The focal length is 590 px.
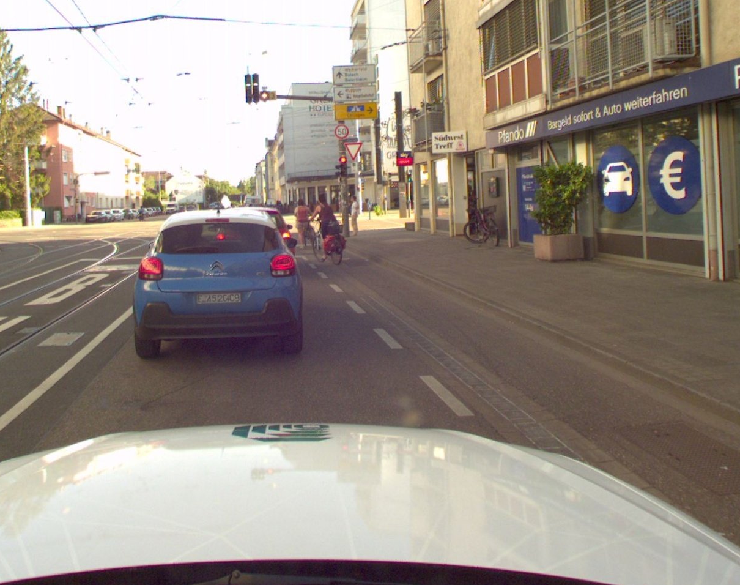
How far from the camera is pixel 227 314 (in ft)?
18.3

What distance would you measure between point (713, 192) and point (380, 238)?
12408mm

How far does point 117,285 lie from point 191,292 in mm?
6251

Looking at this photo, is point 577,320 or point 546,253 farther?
point 546,253

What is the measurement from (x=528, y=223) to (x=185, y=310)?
1097 cm

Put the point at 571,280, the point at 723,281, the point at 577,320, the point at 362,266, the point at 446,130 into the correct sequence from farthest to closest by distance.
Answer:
the point at 446,130 → the point at 362,266 → the point at 571,280 → the point at 723,281 → the point at 577,320

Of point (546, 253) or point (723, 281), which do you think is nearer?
point (723, 281)

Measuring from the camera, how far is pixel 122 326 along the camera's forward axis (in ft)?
23.9

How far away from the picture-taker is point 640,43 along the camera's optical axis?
30.6 ft

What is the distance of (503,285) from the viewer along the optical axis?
31.5 feet

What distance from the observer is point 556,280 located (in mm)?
9710

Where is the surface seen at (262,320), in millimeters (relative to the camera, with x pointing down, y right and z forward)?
(253, -1054, 5618)

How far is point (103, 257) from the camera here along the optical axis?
55.0 feet

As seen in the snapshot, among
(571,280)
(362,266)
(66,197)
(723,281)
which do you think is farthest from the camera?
(66,197)

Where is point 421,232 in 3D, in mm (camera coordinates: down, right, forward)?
(-2235, 1719, 22356)

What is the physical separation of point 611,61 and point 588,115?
1.19 meters

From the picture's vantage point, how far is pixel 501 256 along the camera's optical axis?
44.4ft

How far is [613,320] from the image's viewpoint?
7.06m

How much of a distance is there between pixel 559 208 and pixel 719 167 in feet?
10.7

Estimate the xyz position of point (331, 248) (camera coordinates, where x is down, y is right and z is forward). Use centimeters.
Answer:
(-107, -105, 1465)

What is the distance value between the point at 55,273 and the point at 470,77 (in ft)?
40.5

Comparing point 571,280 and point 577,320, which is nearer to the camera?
point 577,320

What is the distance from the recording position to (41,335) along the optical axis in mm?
6781
